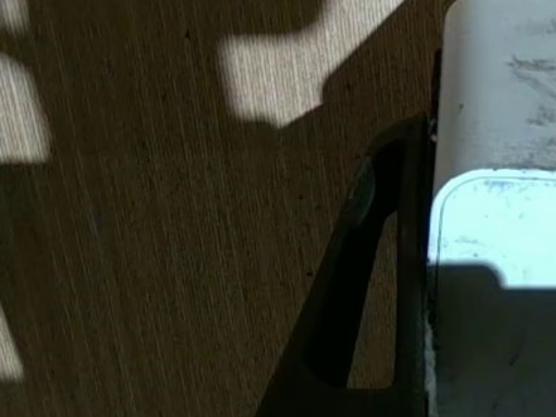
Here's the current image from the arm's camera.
what is distance of the small white cube-shaped adapter at x=554, y=218 to the camera roughly 89 mm
How far does the camera sit from the spot at pixel x=197, y=135? roughly 158 mm
Which is the more faraway one, the spot at pixel x=494, y=412 or the spot at pixel x=225, y=394? the spot at pixel x=225, y=394
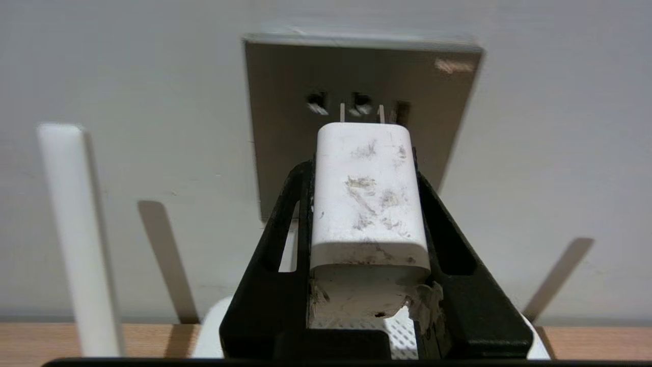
what is distance of the spot at pixel x=202, y=194 to the camera roughly 178 mm
How far does the camera sit from the adapter at x=368, y=199? roughly 93 mm
Which is the more faraway one, the wall socket at x=285, y=128 or the spot at pixel x=425, y=250? the wall socket at x=285, y=128
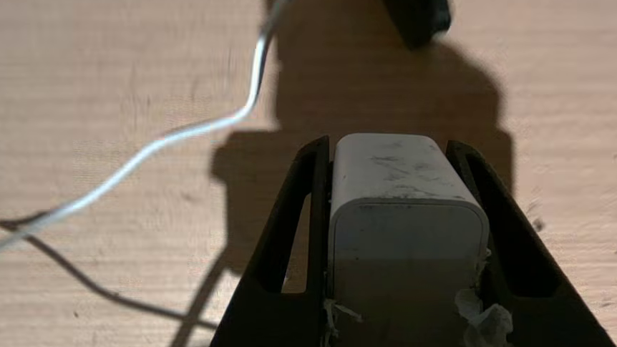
what is distance of the spot at pixel x=149, y=264 to the camera roughly 213 mm
How far does the camera sit from the adapter at x=406, y=226? roughly 90 mm
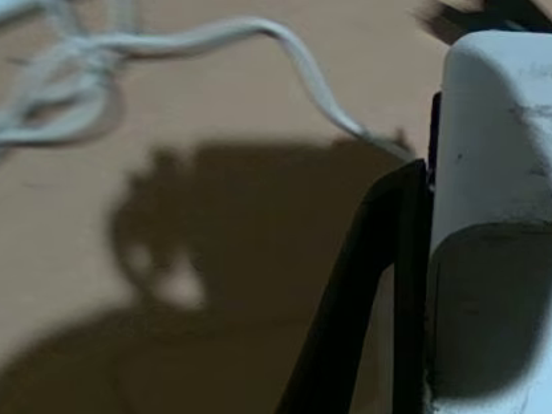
what is distance of the spot at pixel x=19, y=122 to the camera roughly 339 mm
How far does the camera sit from the spot at pixel x=158, y=147? roughly 329 mm
